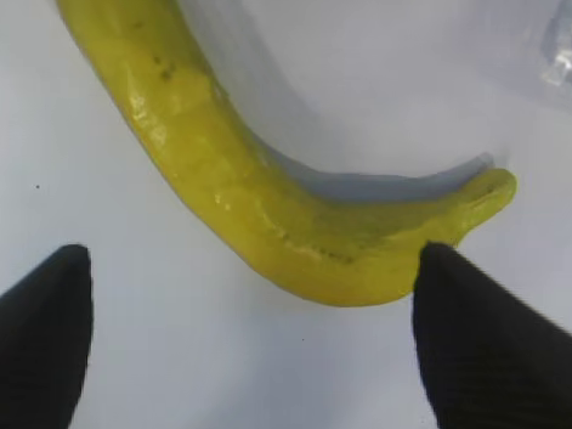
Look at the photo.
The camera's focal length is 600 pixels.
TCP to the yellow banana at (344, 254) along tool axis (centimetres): 8
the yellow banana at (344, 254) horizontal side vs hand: right
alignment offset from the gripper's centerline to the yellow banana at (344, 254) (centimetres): right: 3; down: 4
